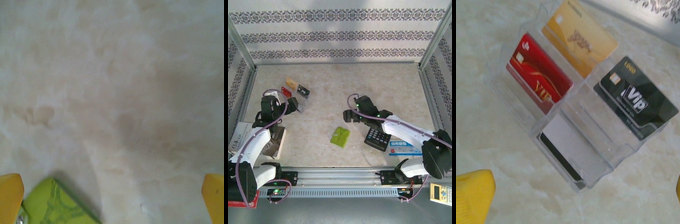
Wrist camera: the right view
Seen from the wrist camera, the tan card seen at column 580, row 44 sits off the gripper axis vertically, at 5.0 centimetres up.
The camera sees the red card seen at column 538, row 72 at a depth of 21.9 centimetres.
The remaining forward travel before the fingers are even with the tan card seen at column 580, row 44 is 16.2 centimetres.
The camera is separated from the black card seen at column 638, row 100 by 20.7 centimetres.
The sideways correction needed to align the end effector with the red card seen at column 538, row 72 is 5.6 centimetres left.
